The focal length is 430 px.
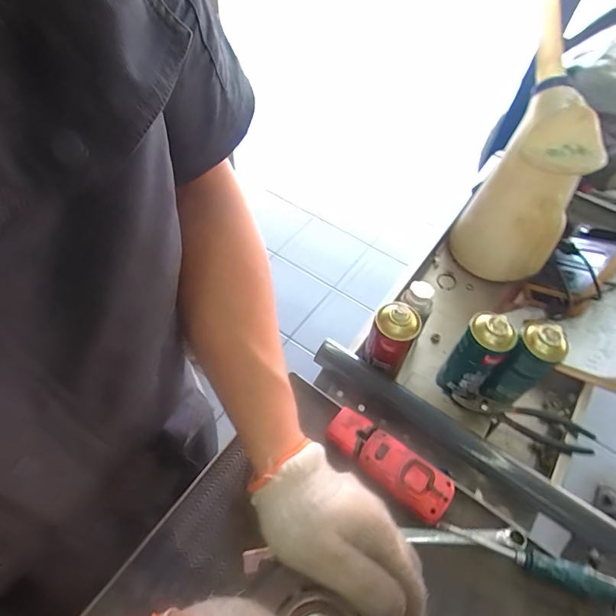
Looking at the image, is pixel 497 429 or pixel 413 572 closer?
pixel 413 572

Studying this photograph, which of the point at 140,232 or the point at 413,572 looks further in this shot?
the point at 413,572

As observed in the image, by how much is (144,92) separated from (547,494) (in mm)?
620

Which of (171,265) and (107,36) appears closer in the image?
(107,36)

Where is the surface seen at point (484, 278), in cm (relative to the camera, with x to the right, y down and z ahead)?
(35.2, -5.9, 86.2)

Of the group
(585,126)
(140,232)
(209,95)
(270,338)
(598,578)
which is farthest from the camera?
(585,126)

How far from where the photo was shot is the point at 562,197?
66.9cm

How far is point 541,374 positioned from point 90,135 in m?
0.610

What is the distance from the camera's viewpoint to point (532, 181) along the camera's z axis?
2.233 feet

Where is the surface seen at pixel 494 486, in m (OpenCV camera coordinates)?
(0.263, 0.252, 0.608)

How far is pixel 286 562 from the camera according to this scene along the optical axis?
0.299 metres

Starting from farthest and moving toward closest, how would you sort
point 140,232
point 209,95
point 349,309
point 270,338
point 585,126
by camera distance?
point 349,309 → point 585,126 → point 270,338 → point 209,95 → point 140,232

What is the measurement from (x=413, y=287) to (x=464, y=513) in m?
0.316

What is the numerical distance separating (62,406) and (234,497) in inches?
12.24

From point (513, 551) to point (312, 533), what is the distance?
1.034ft

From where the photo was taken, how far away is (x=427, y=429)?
0.609 m

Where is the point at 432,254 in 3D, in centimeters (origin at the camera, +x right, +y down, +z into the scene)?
(25.6, -11.0, 88.1)

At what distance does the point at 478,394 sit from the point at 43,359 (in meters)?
0.610

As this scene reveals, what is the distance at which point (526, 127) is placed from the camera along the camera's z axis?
731 millimetres

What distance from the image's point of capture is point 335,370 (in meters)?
0.642

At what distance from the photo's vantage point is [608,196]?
0.915 meters

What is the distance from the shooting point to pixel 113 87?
0.172 meters

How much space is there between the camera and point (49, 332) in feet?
0.676
